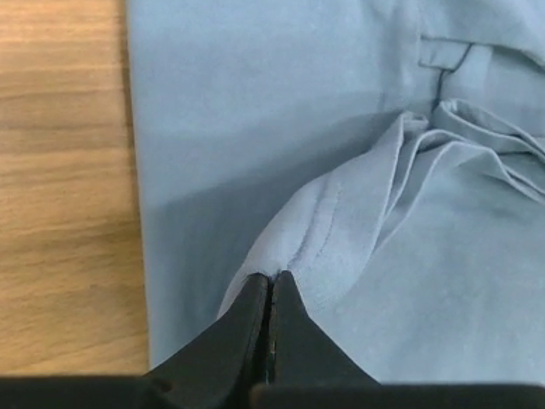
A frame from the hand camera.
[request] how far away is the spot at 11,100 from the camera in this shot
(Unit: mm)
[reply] 191 mm
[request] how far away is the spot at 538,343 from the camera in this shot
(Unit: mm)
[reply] 274 mm
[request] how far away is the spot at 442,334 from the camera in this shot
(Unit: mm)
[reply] 255 mm
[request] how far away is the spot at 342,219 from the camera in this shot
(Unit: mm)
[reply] 180 mm
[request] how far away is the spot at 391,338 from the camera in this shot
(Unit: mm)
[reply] 244 mm
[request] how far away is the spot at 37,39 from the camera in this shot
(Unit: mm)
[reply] 191 mm
